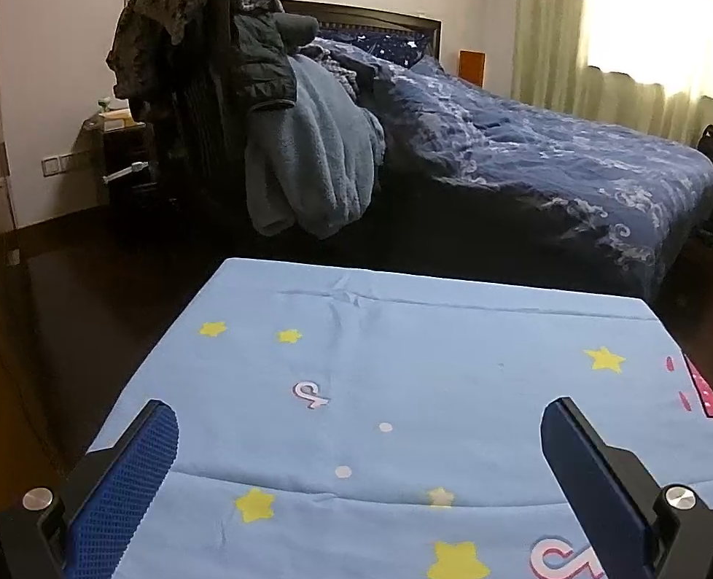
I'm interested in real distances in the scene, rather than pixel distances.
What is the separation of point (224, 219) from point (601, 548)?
97.8 cm

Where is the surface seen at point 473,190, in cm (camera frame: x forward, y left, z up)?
(87.8, -23.9, 20.1)

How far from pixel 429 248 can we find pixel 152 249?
1.304m

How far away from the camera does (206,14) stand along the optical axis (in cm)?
66.6

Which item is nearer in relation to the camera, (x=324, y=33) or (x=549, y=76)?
(x=324, y=33)

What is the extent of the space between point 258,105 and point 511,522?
0.734 metres

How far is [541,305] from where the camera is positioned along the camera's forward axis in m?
0.511

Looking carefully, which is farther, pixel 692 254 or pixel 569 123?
pixel 692 254

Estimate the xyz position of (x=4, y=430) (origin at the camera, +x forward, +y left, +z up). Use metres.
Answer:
(0.467, 0.499, -0.206)

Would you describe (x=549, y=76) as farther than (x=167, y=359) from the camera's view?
Yes

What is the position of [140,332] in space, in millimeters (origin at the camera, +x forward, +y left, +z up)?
(1289, 679, -140)

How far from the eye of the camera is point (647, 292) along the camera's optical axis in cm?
67.7

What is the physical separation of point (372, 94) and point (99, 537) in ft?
3.532

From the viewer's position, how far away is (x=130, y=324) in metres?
1.316

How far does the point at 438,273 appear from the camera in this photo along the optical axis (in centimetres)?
101.2

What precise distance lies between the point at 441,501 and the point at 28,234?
7.132 feet

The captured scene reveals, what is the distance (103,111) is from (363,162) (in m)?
1.496

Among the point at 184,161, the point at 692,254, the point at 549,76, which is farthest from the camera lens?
the point at 549,76

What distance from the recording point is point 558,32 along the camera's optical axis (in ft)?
9.369

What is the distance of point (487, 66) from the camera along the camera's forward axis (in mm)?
3383

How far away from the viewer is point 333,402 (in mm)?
356

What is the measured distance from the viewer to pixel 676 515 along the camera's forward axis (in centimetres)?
5.6

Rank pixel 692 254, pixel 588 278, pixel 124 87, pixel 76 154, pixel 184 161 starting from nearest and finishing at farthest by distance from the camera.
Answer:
pixel 588 278
pixel 124 87
pixel 184 161
pixel 76 154
pixel 692 254
